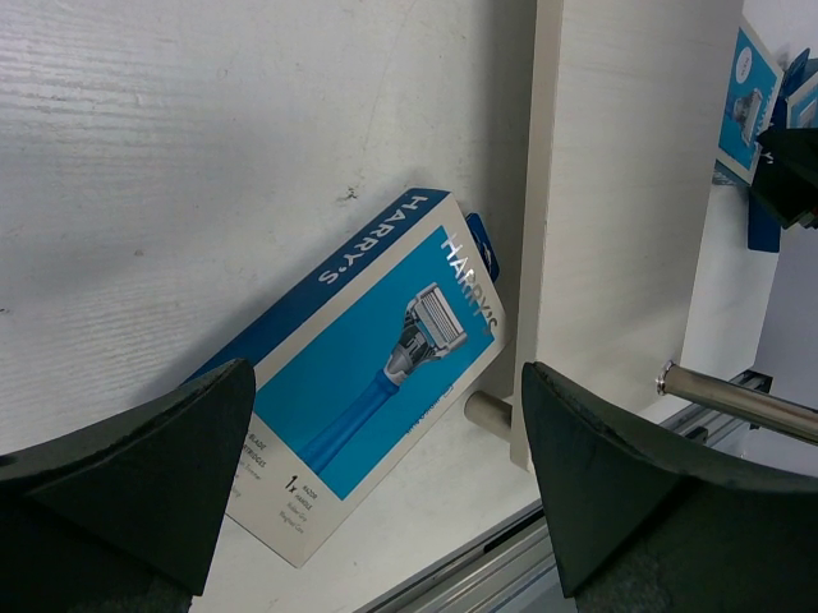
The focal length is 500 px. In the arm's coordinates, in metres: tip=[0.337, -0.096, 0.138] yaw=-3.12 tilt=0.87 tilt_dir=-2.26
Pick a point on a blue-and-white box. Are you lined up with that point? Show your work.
Blue-and-white box: at (367, 350)
Where the gripper would land, going straight down: (244, 292)
Offset right in the image ≈ 0.049 m
Offset up in the image ≈ -0.030 m
Image right, in the arm's axes = (cos(yaw), sin(yaw)) = (cos(-3.12), sin(-3.12)) = (-1.000, -0.022)
Image up, in the arm's axes = (-sin(yaw), cos(yaw)) = (0.022, -1.000)
Move = offset right * image right + offset up * image up = 0.049 * (-1.000, -0.022) + (-0.030) * (0.022, -1.000) = (-0.050, 0.029) m
New position = tip + move = (0.337, -0.096) + (-0.050, 0.029) = (0.287, -0.067) m
Length of the move = sqrt((-0.050)^2 + 0.029^2) = 0.058 m
Lined up (within 0.02 m)? 0.058 >= 0.02, so no
